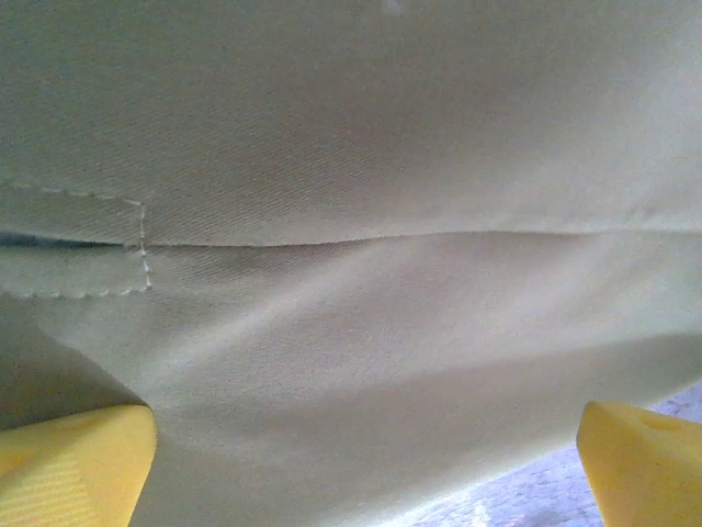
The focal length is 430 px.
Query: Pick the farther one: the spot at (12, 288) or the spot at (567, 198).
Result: the spot at (567, 198)
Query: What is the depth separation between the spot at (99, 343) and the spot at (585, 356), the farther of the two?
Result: approximately 8.8cm
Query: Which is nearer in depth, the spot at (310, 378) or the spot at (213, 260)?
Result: the spot at (213, 260)
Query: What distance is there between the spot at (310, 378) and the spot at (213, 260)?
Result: approximately 4.2cm
